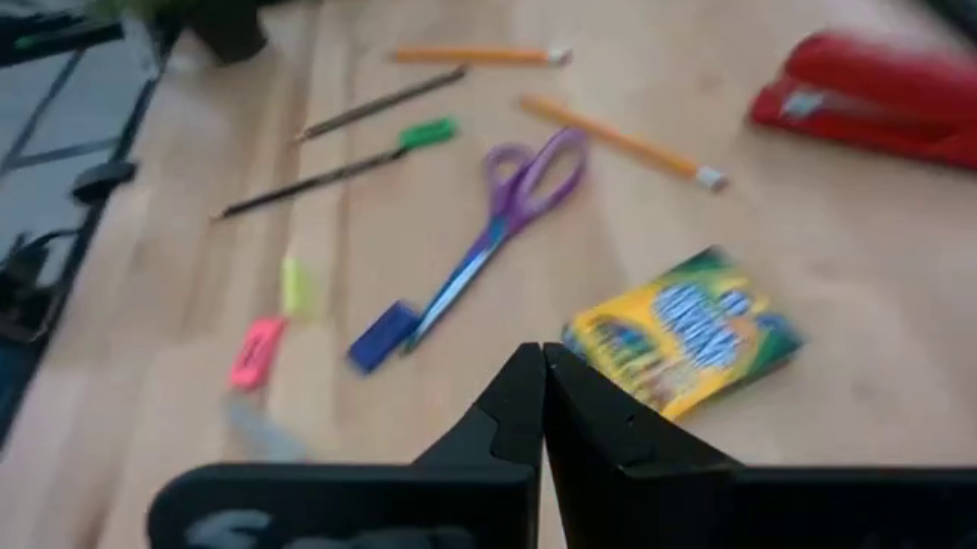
Find: distance between gripper tips and the crayon box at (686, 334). Answer: 0.178 m
